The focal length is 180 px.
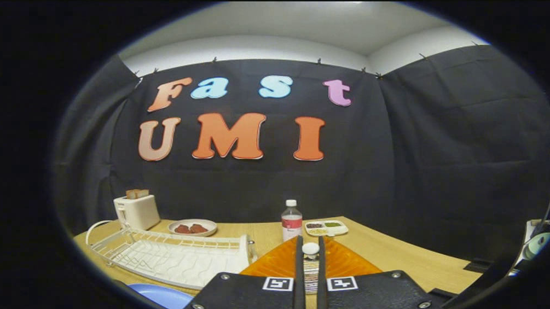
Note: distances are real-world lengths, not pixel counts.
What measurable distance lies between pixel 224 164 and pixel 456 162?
3.506 feet

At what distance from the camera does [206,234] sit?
20.88 inches

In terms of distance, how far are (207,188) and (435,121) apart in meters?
1.160

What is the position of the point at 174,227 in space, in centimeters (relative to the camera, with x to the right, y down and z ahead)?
(-41.0, 30.3, 57.2)

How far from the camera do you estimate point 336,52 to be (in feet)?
4.313

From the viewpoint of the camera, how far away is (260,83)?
0.863 m

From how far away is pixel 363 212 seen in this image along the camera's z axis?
0.806 m

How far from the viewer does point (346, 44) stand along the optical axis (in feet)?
4.266

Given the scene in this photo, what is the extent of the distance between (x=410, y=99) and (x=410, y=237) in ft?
2.951

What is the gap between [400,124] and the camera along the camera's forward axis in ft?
2.769

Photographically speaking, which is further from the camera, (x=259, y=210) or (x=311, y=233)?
(x=259, y=210)

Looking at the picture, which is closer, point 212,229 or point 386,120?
point 212,229

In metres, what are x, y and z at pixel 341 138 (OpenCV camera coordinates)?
(0.330, -0.102, 0.860)

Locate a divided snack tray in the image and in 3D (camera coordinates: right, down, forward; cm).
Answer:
[326, 227], at (18.5, 31.0, 59.1)

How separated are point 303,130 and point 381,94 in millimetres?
632

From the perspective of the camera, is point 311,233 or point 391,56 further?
point 391,56

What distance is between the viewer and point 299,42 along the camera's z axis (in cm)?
128.1

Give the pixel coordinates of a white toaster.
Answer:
(137, 211)

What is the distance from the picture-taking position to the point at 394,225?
796 mm

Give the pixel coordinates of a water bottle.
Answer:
(291,220)
